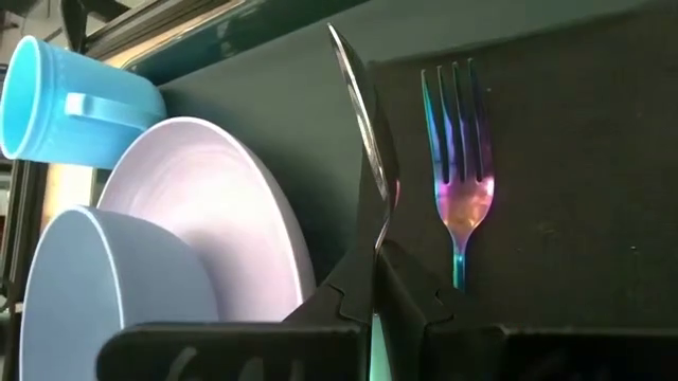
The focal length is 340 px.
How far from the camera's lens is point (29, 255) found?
47.2cm

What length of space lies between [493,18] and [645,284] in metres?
0.12

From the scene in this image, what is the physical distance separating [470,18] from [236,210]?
0.556ft

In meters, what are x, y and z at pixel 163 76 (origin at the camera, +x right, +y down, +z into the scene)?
(-0.155, -0.102, 0.301)

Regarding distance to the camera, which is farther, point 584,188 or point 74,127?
point 74,127

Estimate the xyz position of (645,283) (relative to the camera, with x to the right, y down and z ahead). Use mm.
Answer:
(102, 30, 113)

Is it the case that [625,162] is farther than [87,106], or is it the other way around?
[87,106]

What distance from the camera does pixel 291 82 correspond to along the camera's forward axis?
219mm

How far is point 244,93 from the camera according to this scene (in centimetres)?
24.5

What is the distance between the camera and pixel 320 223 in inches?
7.66

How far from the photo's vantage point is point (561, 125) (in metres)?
0.13

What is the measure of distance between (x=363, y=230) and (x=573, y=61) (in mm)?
113

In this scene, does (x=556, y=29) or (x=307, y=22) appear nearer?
(x=556, y=29)

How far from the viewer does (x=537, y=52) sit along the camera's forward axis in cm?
13.9

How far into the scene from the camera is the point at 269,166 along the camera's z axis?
0.22 meters

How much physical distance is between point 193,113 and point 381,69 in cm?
17.0

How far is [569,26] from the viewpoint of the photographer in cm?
13.3

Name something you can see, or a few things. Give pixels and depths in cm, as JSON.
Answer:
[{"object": "fork", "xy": [457, 159], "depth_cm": 15.2}, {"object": "black napkin", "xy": [573, 159], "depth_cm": 12.8}, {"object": "spoon", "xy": [364, 116], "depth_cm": 11.7}]
